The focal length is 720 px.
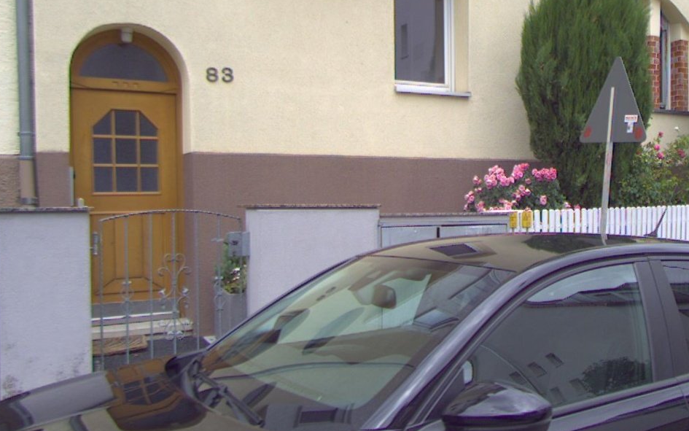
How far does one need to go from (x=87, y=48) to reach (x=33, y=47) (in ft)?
2.00

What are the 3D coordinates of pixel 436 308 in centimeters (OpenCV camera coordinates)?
(45, 43, 343)

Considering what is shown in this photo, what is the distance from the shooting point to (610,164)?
7572mm

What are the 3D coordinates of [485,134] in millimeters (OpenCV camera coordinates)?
(1693, -928, 8442)

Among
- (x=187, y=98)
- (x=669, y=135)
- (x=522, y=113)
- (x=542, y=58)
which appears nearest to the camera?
(x=187, y=98)

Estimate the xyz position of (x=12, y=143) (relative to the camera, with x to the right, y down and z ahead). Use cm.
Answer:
(-278, -59, 653)

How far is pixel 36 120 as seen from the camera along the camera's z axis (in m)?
6.51

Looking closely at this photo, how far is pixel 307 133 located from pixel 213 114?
96 cm

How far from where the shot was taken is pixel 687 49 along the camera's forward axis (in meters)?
9.93

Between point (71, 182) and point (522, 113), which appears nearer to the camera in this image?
point (71, 182)

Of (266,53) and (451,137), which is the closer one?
(266,53)

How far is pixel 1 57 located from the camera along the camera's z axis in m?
6.53

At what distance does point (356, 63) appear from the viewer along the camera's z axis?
7733mm

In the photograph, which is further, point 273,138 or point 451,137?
point 451,137

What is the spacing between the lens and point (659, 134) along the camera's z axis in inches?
382

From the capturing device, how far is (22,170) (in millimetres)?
6489

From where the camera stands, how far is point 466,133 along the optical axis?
8325 mm

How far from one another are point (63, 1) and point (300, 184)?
262 centimetres

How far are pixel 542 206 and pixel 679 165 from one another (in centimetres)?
351

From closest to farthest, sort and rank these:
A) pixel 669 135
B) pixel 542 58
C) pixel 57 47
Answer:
pixel 57 47 → pixel 542 58 → pixel 669 135

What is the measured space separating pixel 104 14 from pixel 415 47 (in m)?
4.57

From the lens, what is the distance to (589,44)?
7453mm

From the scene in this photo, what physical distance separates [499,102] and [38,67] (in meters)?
4.91
